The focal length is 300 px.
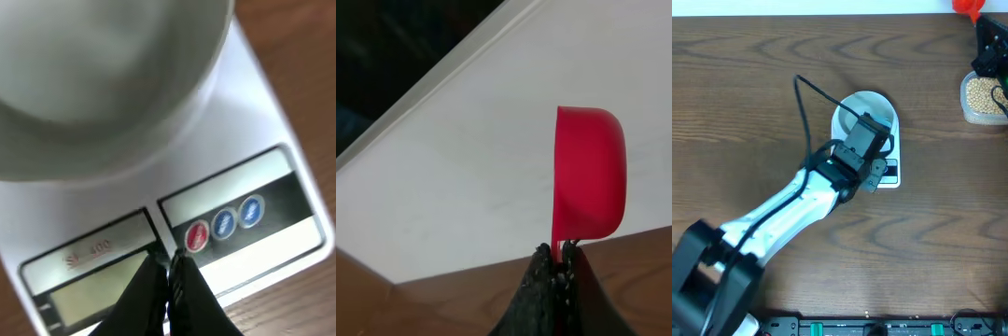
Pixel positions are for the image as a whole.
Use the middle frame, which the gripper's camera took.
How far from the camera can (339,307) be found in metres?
0.921

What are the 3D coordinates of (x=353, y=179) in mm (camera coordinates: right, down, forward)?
(-302, 24, 668)

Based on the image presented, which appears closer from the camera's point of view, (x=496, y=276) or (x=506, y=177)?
(x=506, y=177)

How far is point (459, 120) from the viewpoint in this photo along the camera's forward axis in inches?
17.50

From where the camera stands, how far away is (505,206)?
540mm

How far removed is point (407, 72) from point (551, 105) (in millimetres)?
969

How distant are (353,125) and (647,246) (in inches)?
27.55

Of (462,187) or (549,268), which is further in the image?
(462,187)

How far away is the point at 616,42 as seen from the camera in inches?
11.48

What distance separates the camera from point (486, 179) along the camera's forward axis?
509 millimetres

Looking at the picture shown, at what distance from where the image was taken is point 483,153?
471mm

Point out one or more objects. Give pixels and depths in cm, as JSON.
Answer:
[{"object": "bright red scoop", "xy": [588, 174], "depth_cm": 9.4}]

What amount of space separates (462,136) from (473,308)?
1.243 ft

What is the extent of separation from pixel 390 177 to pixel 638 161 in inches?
17.89

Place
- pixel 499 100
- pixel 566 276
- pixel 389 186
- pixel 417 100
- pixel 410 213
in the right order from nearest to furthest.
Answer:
pixel 566 276 → pixel 499 100 → pixel 417 100 → pixel 389 186 → pixel 410 213

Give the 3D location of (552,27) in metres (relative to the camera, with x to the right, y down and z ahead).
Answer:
(0.050, -0.145, 0.308)

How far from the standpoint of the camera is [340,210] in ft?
2.590

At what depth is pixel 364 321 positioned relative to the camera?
0.949 metres
